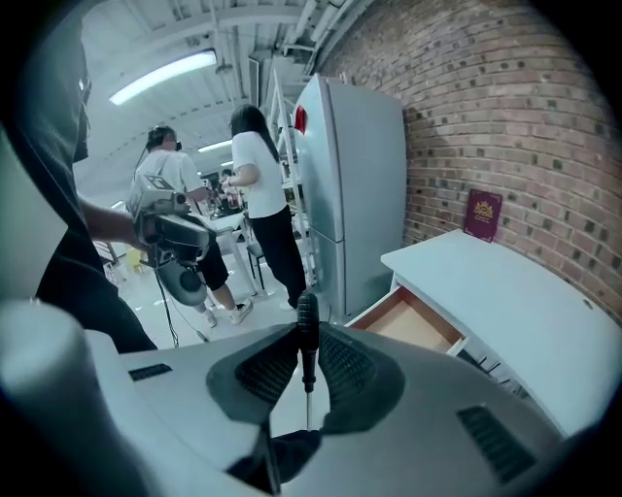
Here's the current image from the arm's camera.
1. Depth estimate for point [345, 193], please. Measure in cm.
About 67.5 cm from the camera.
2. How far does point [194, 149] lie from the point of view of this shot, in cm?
Its depth is about 278.2 cm.
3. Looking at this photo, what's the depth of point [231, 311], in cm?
I'd estimate 110.8 cm.
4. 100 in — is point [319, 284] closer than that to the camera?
yes
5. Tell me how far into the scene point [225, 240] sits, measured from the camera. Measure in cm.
Close to 116.8 cm.
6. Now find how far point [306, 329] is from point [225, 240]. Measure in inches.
~51.0 in
